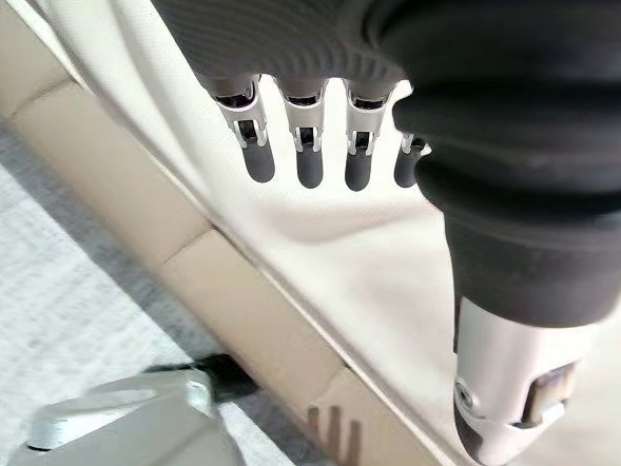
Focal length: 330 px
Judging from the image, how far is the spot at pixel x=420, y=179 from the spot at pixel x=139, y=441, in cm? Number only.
24.7
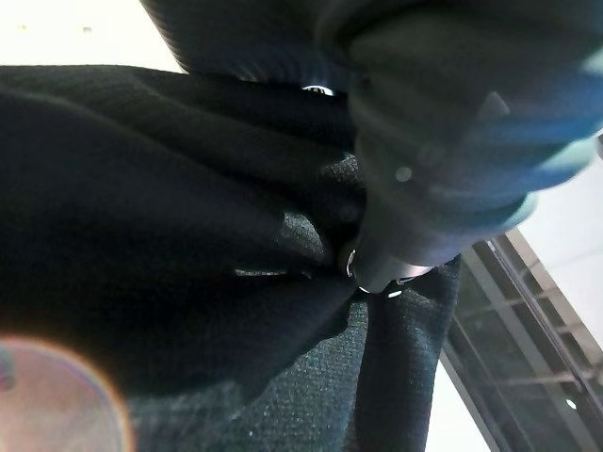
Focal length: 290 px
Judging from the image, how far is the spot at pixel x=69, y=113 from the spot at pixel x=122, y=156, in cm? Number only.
1.5
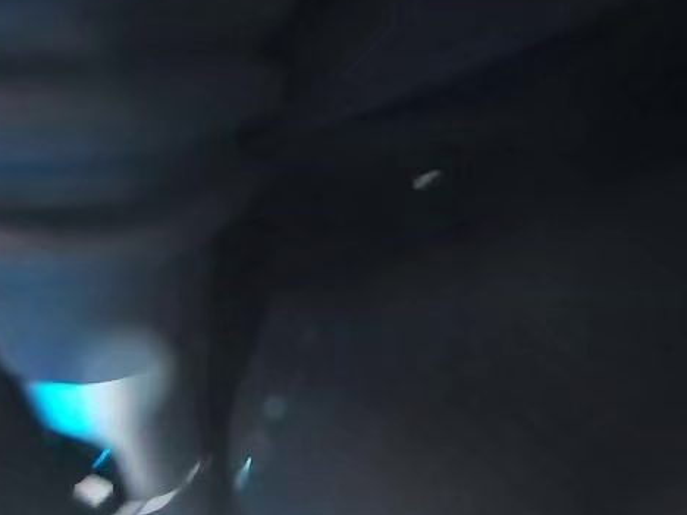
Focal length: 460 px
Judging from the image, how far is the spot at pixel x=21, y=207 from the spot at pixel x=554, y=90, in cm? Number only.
7.5
